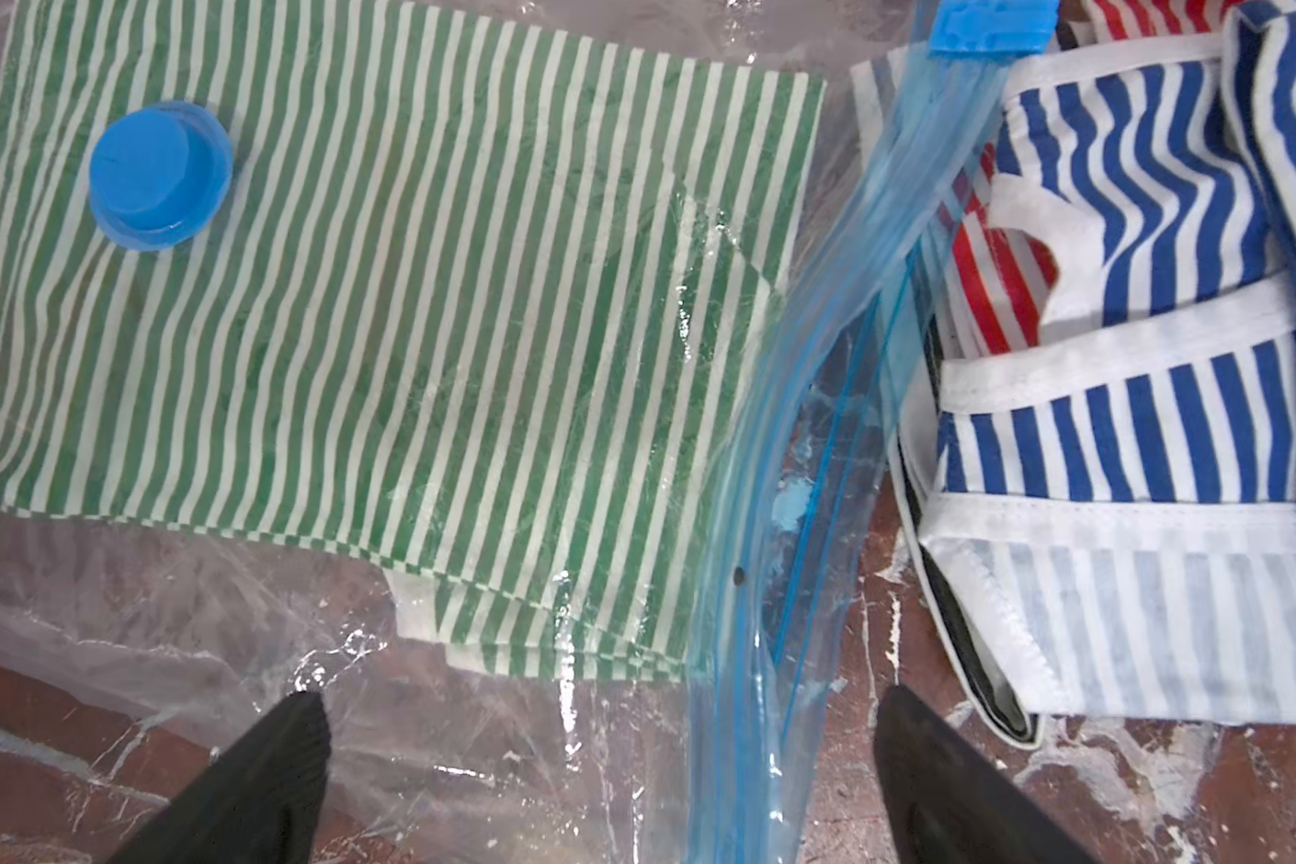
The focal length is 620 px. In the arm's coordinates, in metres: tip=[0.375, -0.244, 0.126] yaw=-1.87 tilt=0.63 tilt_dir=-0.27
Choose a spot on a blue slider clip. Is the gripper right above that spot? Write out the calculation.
Blue slider clip: pixel (981, 26)
Going straight down, the gripper lands at: (603, 592)
Gap right in the picture ≈ 0.113 m
Gap up in the picture ≈ 0.155 m
Picture right, in the arm's axes = (cos(yaw), sin(yaw)) = (cos(-1.87), sin(-1.87)) = (-0.295, -0.956)
Picture up, in the arm's axes = (-sin(yaw), cos(yaw)) = (0.956, -0.295)
Move = gap right · picture right + gap up · picture up = 0.113 · (-0.295, -0.956) + 0.155 · (0.956, -0.295) = (0.115, -0.154) m
Target = tip + move = (0.375, -0.244) + (0.115, -0.154) = (0.490, -0.398) m
Distance to move = √(0.115² + (-0.154)²) = 0.192 m
Lined up (within 0.02 m)? 0.192 ≥ 0.02, so no
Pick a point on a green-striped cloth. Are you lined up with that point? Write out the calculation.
Green-striped cloth: pixel (429, 370)
Going straight down, the gripper lands at: (603, 592)
Gap right in the picture ≈ -0.060 m
Gap up in the picture ≈ 0.069 m
Picture right, in the arm's axes = (cos(yaw), sin(yaw)) = (cos(-1.87), sin(-1.87)) = (-0.295, -0.956)
Picture up, in the arm's axes = (-sin(yaw), cos(yaw)) = (0.956, -0.295)
Move = gap right · picture right + gap up · picture up = -0.060 · (-0.295, -0.956) + 0.069 · (0.956, -0.295) = (0.084, 0.037) m
Target = tip + move = (0.375, -0.244) + (0.084, 0.037) = (0.459, -0.207) m
Distance to move = √(0.084² + 0.037²) = 0.092 m
Lined up (within 0.02 m)? 0.092 ≥ 0.02, so no
